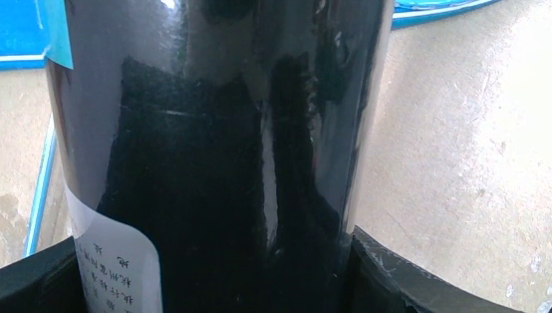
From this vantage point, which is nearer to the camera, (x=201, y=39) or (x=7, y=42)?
(x=201, y=39)

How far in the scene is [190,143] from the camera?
68mm

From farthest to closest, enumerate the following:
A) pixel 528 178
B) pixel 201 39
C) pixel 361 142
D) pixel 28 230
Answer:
1. pixel 28 230
2. pixel 528 178
3. pixel 361 142
4. pixel 201 39

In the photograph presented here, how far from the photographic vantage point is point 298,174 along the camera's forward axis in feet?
0.246

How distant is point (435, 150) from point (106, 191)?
0.720ft

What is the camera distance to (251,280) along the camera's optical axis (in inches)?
3.11

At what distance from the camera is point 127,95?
68 mm

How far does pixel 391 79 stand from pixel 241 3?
8.34 inches

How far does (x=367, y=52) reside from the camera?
0.077 m

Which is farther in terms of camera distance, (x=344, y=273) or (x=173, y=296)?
(x=344, y=273)

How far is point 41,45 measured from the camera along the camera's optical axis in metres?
0.262

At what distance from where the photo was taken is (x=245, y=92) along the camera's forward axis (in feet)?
0.217

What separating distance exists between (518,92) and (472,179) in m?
0.057

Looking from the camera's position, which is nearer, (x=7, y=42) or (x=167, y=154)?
(x=167, y=154)

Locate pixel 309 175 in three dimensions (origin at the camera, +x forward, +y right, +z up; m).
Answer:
(0.076, 0.006, -0.003)

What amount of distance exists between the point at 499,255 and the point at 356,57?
225 millimetres

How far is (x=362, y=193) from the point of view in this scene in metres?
0.260

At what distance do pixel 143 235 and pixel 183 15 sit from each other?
3.9 cm

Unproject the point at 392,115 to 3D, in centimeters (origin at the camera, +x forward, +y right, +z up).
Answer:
(25.9, 6.9, 2.5)

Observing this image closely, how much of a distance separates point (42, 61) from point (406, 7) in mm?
224

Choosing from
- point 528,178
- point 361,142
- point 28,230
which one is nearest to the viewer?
point 361,142

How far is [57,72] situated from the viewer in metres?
0.074

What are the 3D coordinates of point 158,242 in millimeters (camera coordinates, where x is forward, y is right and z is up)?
(75, -21, -15)
